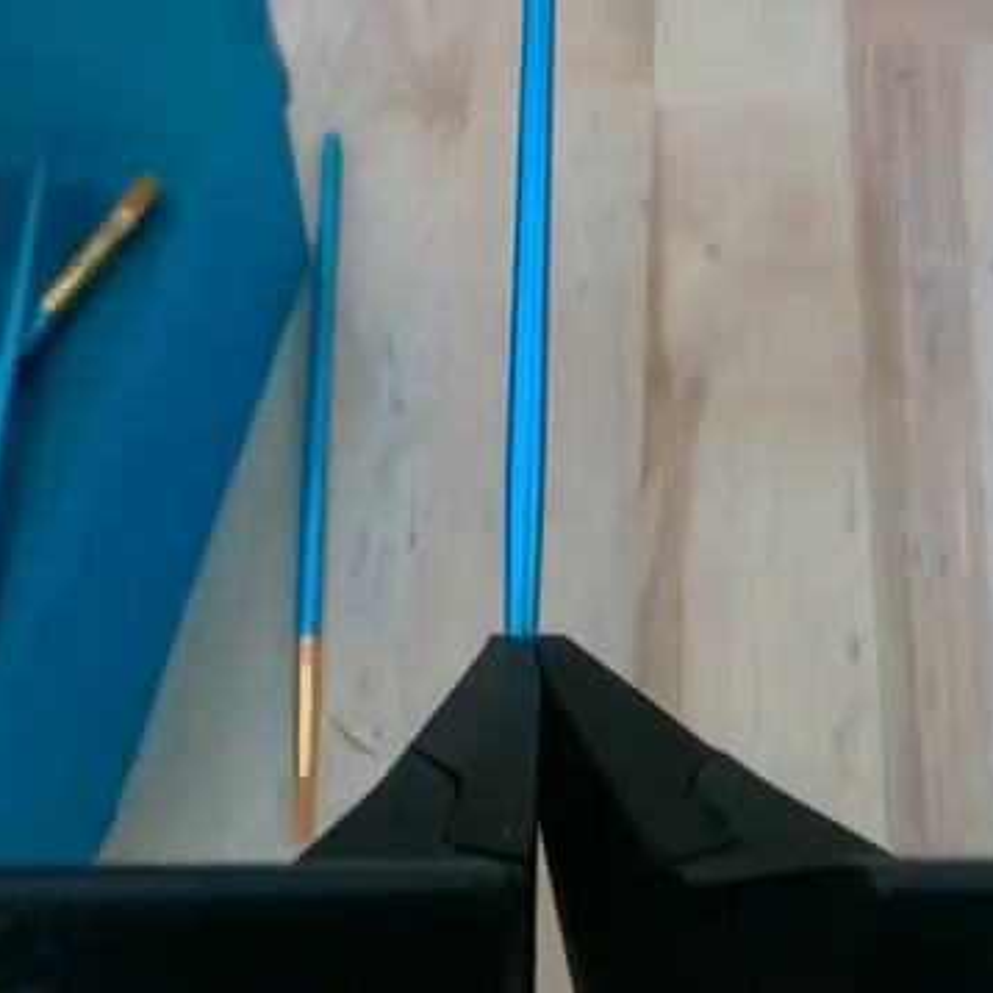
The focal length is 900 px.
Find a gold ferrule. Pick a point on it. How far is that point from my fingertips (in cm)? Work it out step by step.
Where the fingertips would meet: at (523, 666), depth ≈ 11.0 cm
Gold ferrule: at (134, 206), depth ≈ 22.3 cm
Ahead = object depth - fingertip depth = 22.3 - 11.0 = 11.3 cm
Right of the fingertips ≈ -8.6 cm
Down from the fingertips ≈ -9.5 cm
Distance = √(ahead² + right² + down²) = √(11.3² + (-8.6)² + (-9.5)²) = 17.1 cm
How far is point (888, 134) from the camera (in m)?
0.21
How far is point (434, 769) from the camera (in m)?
0.07
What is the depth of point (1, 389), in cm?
21.1
